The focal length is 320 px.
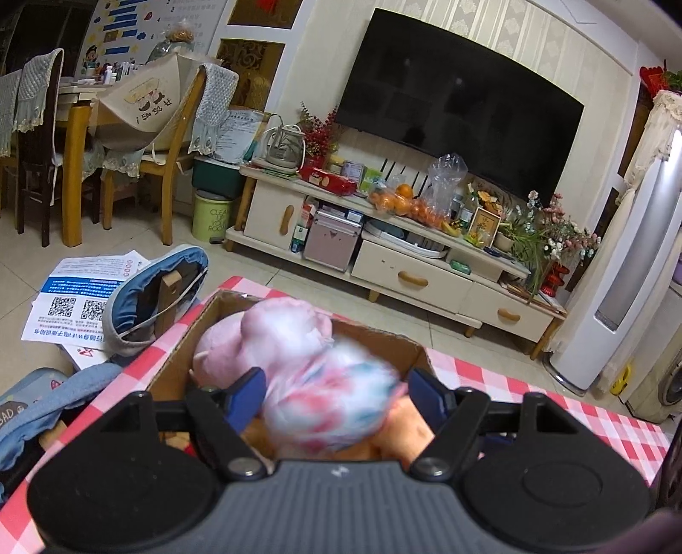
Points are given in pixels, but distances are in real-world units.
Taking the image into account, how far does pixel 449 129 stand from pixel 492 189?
357 mm

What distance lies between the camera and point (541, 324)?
130.8 cm

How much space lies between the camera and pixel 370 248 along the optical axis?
125.5 centimetres

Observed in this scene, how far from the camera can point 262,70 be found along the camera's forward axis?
1.260m

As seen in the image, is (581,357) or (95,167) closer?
(95,167)

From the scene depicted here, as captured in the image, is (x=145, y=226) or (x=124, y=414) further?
(x=145, y=226)

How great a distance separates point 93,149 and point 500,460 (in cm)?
160.8

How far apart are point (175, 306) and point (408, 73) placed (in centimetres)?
134.5

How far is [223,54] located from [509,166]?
61.38 inches

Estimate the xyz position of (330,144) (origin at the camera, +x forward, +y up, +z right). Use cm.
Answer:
(133.9, 70.5, -4.1)

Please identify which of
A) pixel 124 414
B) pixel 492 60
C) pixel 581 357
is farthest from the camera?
pixel 581 357

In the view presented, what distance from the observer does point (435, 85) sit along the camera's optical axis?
113.7cm

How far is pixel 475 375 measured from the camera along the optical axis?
17.33 inches

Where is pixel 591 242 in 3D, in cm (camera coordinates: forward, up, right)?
(117.1, 27.2, 122.5)

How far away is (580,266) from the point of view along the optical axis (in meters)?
1.316

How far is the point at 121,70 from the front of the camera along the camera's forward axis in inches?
33.74

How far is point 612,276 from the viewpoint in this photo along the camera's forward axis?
107.7 centimetres

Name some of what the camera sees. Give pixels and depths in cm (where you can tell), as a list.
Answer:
- blurred floral pouch (328, 401)
- cardboard box (386, 341): 28.7 cm
